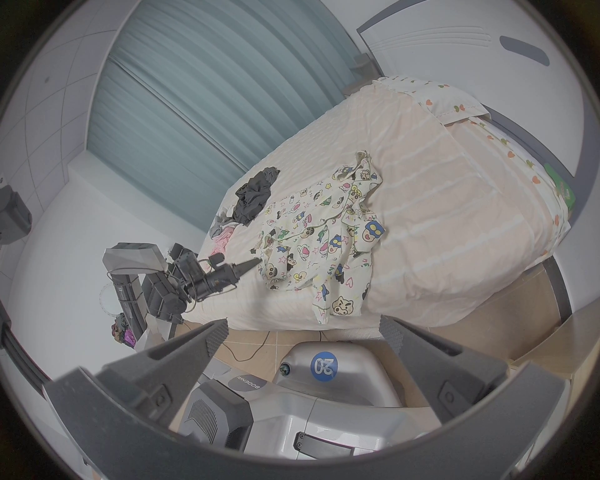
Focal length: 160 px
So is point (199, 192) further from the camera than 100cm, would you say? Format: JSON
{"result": true}

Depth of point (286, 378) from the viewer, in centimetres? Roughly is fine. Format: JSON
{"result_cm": 46}

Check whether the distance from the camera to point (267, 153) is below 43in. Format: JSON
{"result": false}

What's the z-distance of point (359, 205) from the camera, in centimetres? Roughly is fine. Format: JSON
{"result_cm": 42}

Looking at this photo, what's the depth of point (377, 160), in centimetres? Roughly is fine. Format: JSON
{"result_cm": 44}

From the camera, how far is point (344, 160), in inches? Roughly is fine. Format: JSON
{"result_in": 23}

